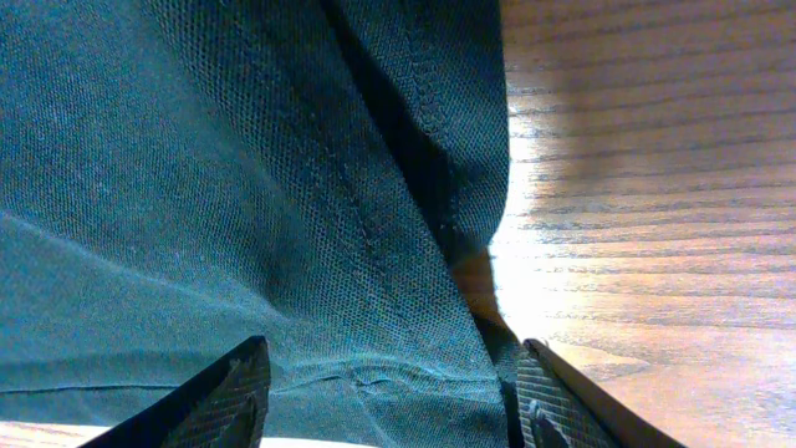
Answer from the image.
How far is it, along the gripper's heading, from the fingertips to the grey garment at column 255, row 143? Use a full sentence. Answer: Ignoring sideways offset, the grey garment at column 255, row 143 is ahead of the fingertips along the gripper's pointing direction by 1.6 centimetres.
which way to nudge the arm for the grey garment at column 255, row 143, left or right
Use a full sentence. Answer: Relative to the end effector, the grey garment at column 255, row 143 falls on the left.
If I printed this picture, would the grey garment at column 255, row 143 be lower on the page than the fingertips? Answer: No.
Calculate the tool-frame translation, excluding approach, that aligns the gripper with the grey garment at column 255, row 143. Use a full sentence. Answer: To line the gripper up with the grey garment at column 255, row 143 in its own frame, it should move 3.0 centimetres left and 5.0 centimetres up.
